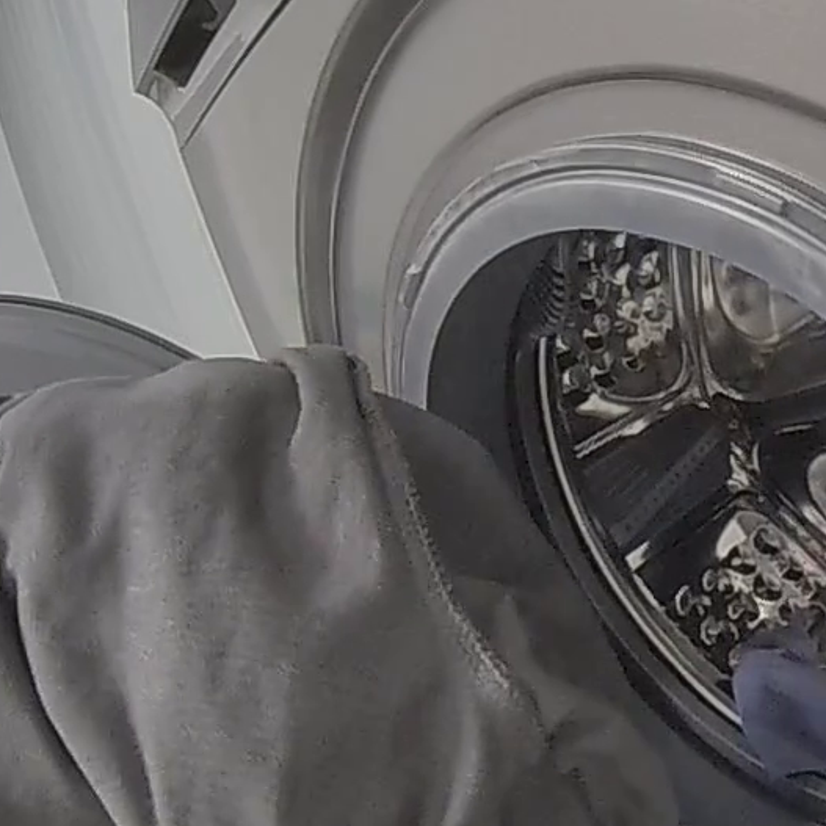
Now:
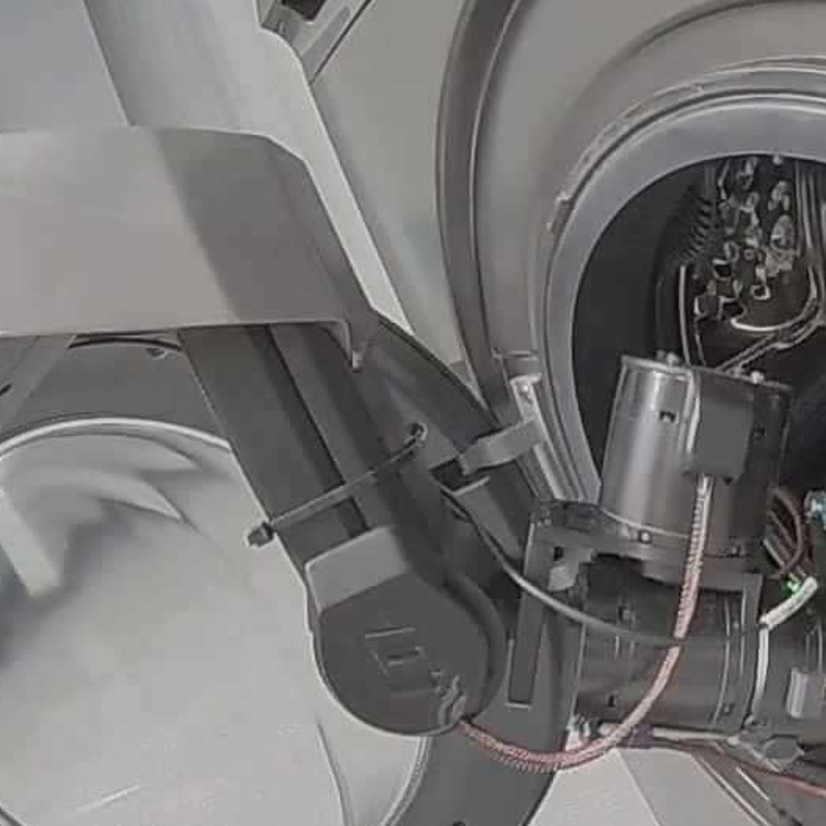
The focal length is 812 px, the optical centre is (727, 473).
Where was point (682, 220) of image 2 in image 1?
[536, 293]
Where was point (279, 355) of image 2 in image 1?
moved
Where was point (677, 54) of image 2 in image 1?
[518, 130]
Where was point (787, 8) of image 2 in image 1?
[617, 87]
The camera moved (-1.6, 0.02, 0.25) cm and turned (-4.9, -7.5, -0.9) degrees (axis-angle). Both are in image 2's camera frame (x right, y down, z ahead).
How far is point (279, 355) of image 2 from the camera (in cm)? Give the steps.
Match in image 1: it moved, so can't triangulate
Depth ≈ 21.2 cm
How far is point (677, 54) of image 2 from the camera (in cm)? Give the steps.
Match in image 1: (518, 130)
Lens distortion: too large to triangulate
Depth ≈ 21.4 cm
